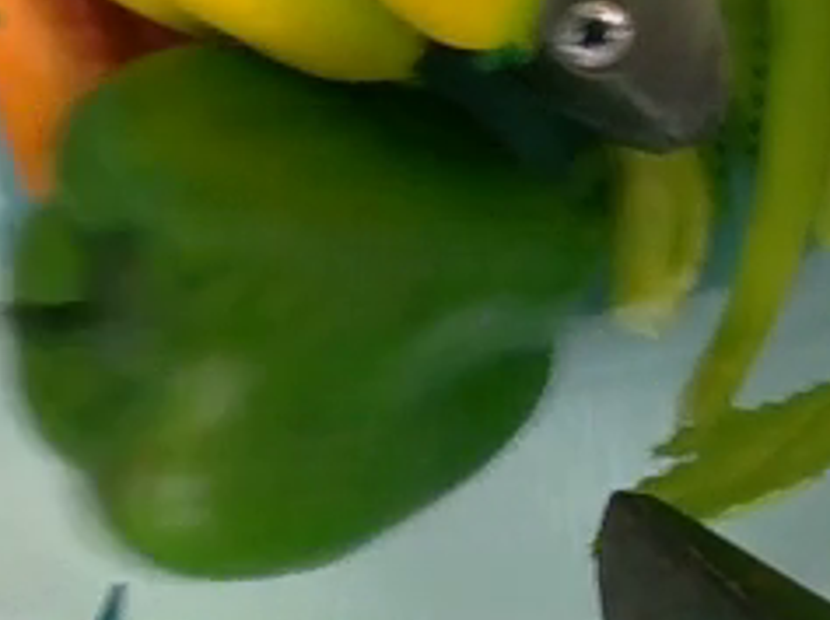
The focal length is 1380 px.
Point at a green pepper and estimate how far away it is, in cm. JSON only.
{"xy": [292, 295], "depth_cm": 18.8}
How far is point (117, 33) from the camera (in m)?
0.240
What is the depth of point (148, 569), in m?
0.224
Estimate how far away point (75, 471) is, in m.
0.208
